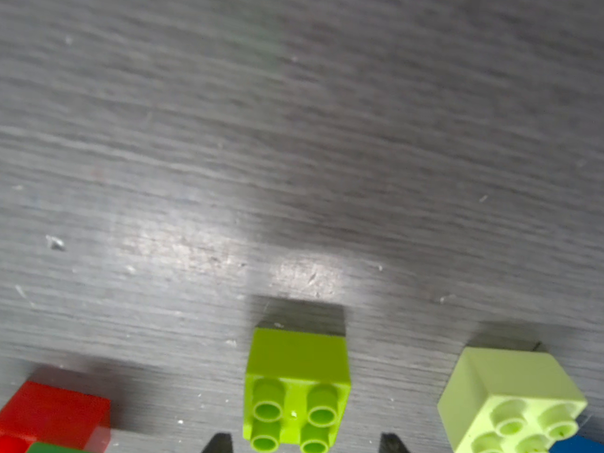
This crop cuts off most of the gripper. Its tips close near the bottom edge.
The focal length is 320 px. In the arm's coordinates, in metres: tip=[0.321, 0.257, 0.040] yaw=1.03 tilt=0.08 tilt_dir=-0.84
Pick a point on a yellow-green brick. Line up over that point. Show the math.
Yellow-green brick: at (298, 389)
Spot straight below the gripper: (316, 432)
Gap right in the picture ~ -0.006 m
Gap up in the picture ~ 0.015 m
Picture right, in the arm's axes = (cos(yaw), sin(yaw)) = (cos(1.03), sin(1.03)) = (0.515, 0.857)
Picture up, in the arm's axes = (-sin(yaw), cos(yaw)) = (-0.857, 0.515)
Move = gap right * picture right + gap up * picture up = -0.006 * (0.515, 0.857) + 0.015 * (-0.857, 0.515) = (-0.016, 0.003) m
New position = tip + move = (0.321, 0.257) + (-0.016, 0.003) = (0.305, 0.260) m
Distance to move = sqrt((-0.016)**2 + 0.003**2) = 0.016 m
Lined up before the move (within 0.02 m)? 0.016 < 0.02, so yes
